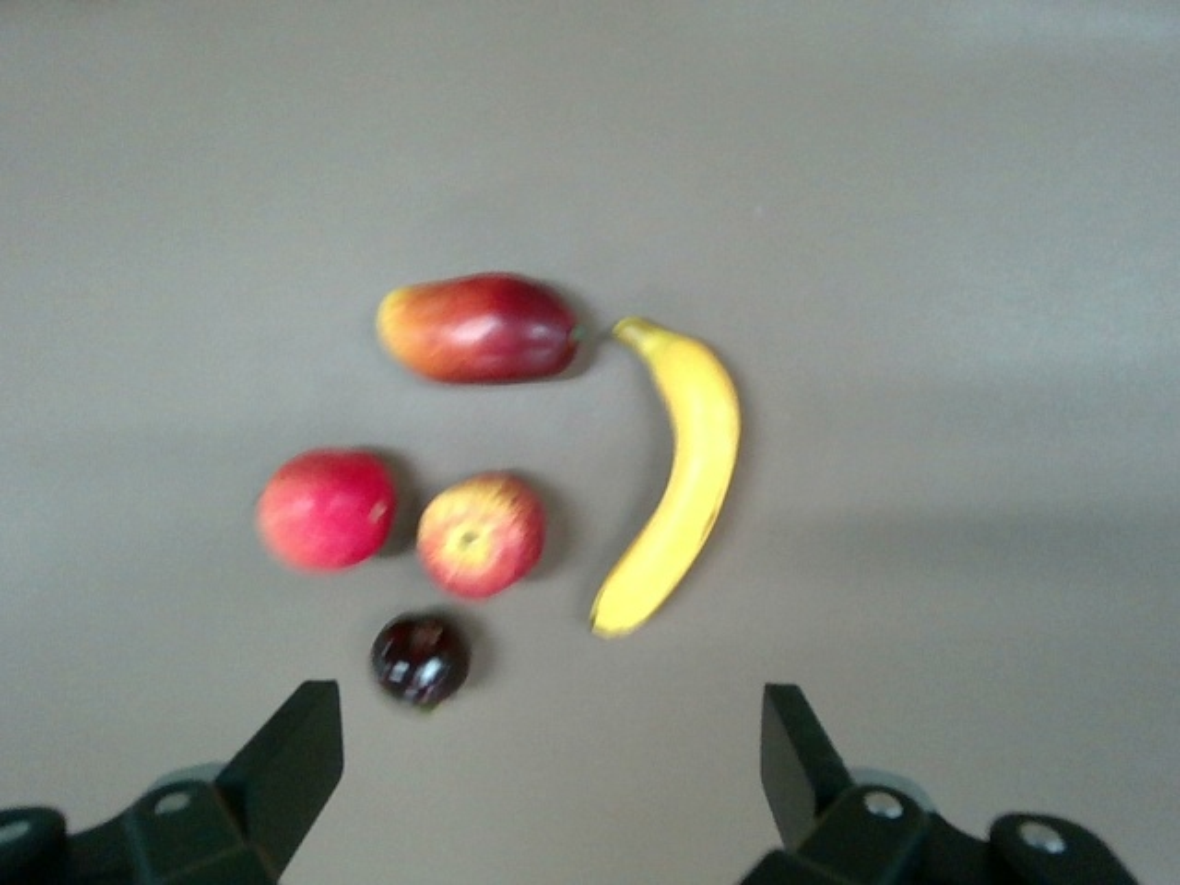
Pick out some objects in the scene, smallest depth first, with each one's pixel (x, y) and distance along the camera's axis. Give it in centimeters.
1. red apple: [483, 327]; 39.8 cm
2. yellow banana: [697, 393]; 40.0 cm
3. red apple: [485, 531]; 40.2 cm
4. red apple: [332, 509]; 41.5 cm
5. dark purple plum: [421, 660]; 43.3 cm

